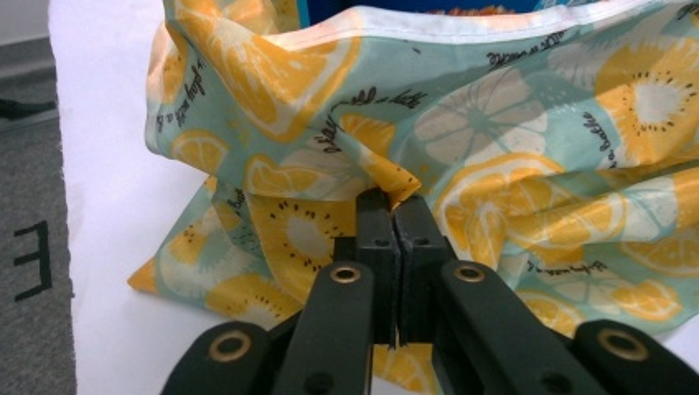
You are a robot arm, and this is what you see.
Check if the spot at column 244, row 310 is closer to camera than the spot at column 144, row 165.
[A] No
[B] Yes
B
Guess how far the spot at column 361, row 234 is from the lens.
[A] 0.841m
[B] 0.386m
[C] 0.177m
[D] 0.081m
D
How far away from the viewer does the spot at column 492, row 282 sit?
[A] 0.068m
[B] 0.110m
A
